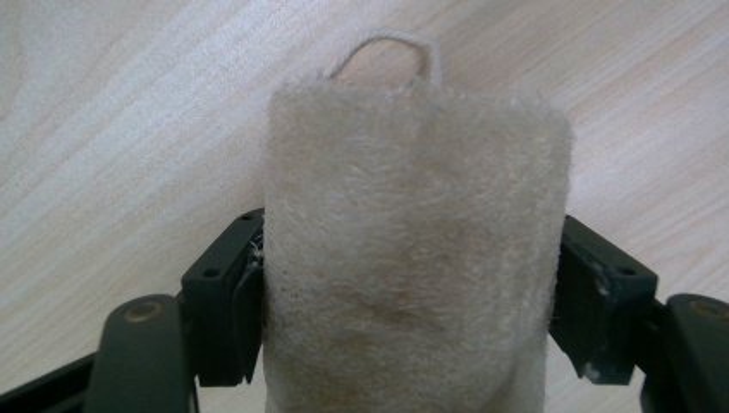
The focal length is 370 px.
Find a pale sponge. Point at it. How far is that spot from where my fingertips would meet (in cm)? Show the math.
Where the fingertips would meet: pixel (396, 231), depth ≈ 11.4 cm
Pale sponge: pixel (416, 178), depth ≈ 6.2 cm
Ahead = object depth - fingertip depth = 6.2 - 11.4 = -5.2 cm
Right of the fingertips ≈ -0.1 cm
Down from the fingertips ≈ -1.2 cm
Straight-line distance = sqrt(ahead^2 + right^2 + down^2) = sqrt((-5.2)^2 + (-0.1)^2 + (-1.2)^2) = 5.3 cm
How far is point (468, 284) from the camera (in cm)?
6.5
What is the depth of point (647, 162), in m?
0.123
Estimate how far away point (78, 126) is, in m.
0.096
